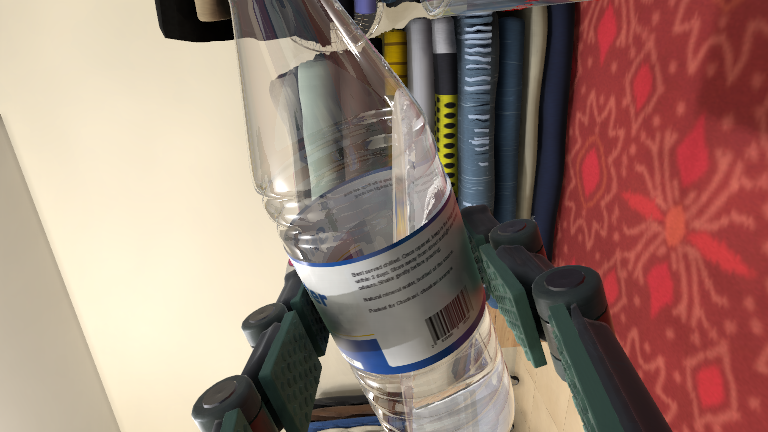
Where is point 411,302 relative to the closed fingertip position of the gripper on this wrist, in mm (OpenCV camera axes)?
(4, 2, -28)

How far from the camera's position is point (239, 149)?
2.161 meters

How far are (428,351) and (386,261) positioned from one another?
0.039 meters

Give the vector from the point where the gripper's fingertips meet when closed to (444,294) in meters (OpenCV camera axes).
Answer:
(0.015, 0.000, -0.023)

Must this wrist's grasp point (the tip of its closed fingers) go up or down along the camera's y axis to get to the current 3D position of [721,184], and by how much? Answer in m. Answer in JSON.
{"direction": "up", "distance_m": 0.040}

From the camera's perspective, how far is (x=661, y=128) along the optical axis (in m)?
0.250

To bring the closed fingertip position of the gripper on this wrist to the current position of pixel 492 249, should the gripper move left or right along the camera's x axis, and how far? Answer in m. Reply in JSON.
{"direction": "right", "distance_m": 0.029}

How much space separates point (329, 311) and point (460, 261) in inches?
1.84

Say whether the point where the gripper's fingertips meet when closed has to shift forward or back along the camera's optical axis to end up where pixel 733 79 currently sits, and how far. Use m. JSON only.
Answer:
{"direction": "forward", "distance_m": 0.033}

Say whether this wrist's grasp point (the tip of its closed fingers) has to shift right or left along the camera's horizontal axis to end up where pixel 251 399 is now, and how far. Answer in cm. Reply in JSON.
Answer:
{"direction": "left", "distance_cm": 3.8}

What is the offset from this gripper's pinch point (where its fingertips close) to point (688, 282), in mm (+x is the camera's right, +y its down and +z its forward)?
(156, 10, 68)

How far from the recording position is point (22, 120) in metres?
2.035

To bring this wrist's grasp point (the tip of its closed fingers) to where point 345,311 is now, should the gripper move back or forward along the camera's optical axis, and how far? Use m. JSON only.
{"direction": "back", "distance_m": 0.024}

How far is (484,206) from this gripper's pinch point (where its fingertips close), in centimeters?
4.6

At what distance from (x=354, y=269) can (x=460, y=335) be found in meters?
0.047

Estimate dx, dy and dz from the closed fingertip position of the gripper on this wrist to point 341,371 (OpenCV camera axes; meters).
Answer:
(-0.265, 0.929, 2.587)

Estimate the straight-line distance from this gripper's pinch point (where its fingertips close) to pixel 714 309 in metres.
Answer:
0.167

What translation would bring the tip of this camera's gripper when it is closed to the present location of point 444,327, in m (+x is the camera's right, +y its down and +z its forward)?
(0.016, 0.011, -0.020)

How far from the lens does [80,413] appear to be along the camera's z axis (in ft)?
7.997

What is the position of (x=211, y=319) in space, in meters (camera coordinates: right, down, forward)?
(-0.974, 0.585, 2.535)
